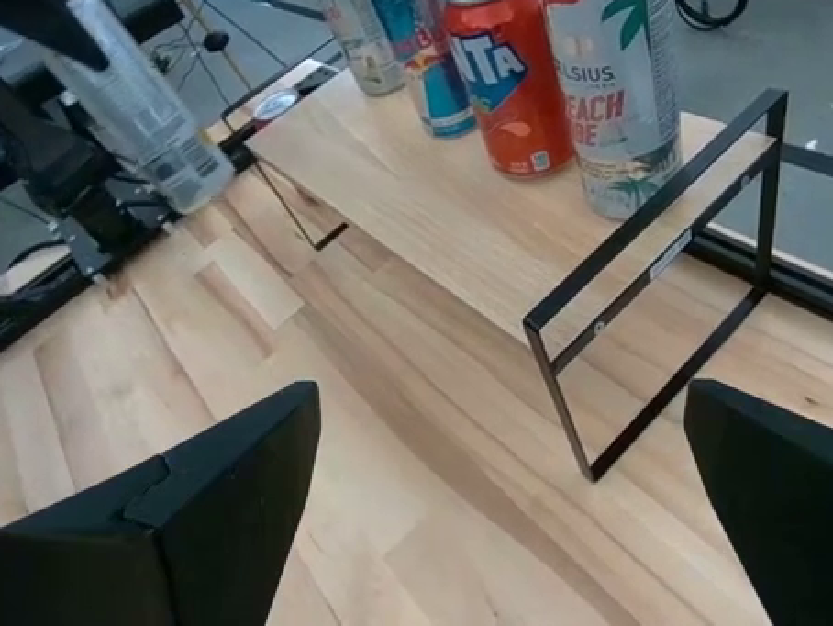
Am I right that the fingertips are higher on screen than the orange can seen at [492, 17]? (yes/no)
No
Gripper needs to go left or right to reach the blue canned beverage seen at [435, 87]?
Left
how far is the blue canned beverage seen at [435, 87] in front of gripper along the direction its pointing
347 millimetres
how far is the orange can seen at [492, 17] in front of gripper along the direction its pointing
245 millimetres
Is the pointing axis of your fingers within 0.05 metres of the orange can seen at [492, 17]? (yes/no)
No
